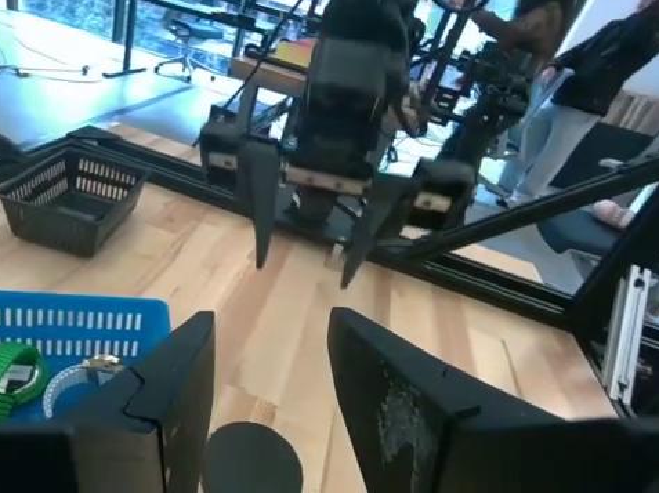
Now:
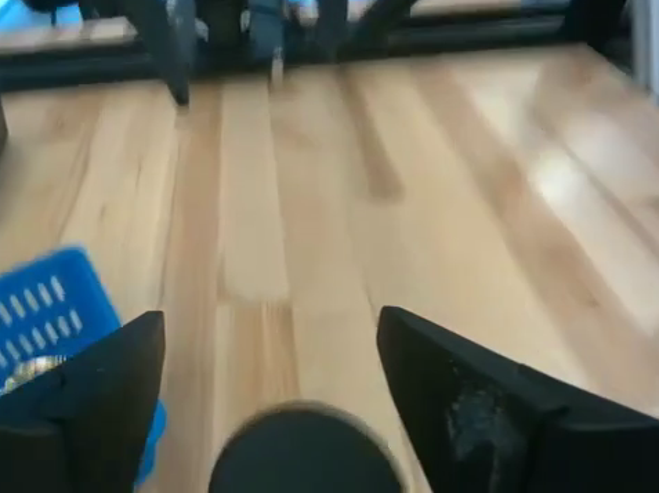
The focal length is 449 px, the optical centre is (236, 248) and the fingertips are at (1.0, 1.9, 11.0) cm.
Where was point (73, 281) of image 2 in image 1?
[150, 322]
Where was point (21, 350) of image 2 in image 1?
[93, 350]
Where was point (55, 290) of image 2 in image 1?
[136, 323]
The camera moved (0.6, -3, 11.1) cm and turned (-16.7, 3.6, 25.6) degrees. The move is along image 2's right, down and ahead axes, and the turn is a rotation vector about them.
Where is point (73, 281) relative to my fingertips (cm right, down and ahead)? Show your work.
In image 1: (150, 322)
Lens distortion: small
Corrected for the turn = (150, 322) rotated by (16.7, -3.6, -25.6) degrees = (135, 231)
Shift in x = 135 - 73 = 62 px
Pixels from centre = 135 - 236 = -101 px
Depth = (focal length * move right - pixels from centre * move ahead) / shift = (449 * 0.6 - (-101) * 11.1) / 62 = (269.4 - (-1121.1)) / 62 = 1390.5 / 62 = 22.4 cm
Right of the camera = (x - centre x) * depth / focal length = (73 - 236) * 22.4 / 449 = -8.1 cm
Down from the camera = (y - centre y) * depth / focal length = (281 - 248) * 22.4 / 449 = 1.6 cm
Offset = (right, down, depth) - fingertips = (-8.1, 1.6, 22.4) - (1.0, 1.9, 11.0) = (-9.1, -0.3, 11.4) cm
Would closing now pinch that exact spot? no
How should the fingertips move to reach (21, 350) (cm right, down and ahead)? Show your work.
In image 1: (93, 350)
Lens distortion: small
Corrected for the turn = (93, 350) rotated by (16.7, -3.6, -25.6) degrees = (98, 279)
Shift in x = 98 - 21 = 77 px
Pixels from centre = 98 - 236 = -138 px
Depth = (focal length * move right - pixels from centre * move ahead) / shift = (449 * 0.6 - (-138) * 11.1) / 77 = (269.4 - (-1531.8)) / 77 = 1801.2 / 77 = 23.4 cm
Right of the camera = (x - centre x) * depth / focal length = (21 - 236) * 23.4 / 449 = -11.2 cm
Down from the camera = (y - centre y) * depth / focal length = (350 - 248) * 23.4 / 449 = 5.3 cm
Offset = (right, down, depth) - fingertips = (-11.2, 5.3, 23.4) - (1.0, 1.9, 11.0) = (-12.2, 3.4, 12.4) cm
Would closing now pinch that exact spot? no
